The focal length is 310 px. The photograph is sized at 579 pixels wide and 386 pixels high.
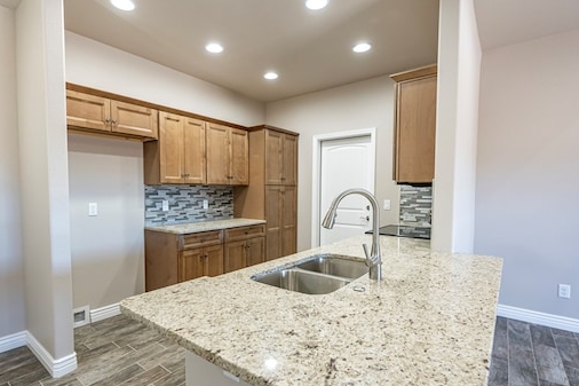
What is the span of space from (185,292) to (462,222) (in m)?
2.10

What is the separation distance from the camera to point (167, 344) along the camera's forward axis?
96.5 inches

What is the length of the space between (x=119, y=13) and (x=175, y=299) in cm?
240

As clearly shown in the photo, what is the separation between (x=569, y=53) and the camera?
2.97 m

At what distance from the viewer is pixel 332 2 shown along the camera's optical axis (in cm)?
237

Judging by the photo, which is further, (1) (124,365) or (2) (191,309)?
(1) (124,365)

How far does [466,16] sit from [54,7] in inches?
107

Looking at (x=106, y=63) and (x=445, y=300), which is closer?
(x=445, y=300)

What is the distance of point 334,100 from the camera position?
4337 mm

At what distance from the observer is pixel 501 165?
127 inches

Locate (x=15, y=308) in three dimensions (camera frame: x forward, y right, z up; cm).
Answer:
(229, -221, -93)

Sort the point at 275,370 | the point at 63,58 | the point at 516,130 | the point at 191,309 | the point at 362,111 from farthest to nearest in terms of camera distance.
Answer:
the point at 362,111, the point at 516,130, the point at 63,58, the point at 191,309, the point at 275,370

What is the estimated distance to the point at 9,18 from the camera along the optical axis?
2.29 meters

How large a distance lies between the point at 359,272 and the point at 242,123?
10.9 feet

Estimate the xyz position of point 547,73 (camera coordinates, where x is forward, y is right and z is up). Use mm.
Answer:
(3058, 2338, 1077)

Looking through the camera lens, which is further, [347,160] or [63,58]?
[347,160]

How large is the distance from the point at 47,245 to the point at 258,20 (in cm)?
231

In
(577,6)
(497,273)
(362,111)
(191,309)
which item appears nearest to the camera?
(191,309)

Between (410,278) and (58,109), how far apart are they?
7.64ft

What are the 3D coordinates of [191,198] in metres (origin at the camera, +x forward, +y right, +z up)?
(3.75, -1.22, -0.08)

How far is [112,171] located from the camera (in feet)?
9.77

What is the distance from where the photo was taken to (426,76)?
2.30 m

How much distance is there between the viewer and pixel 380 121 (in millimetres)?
3949
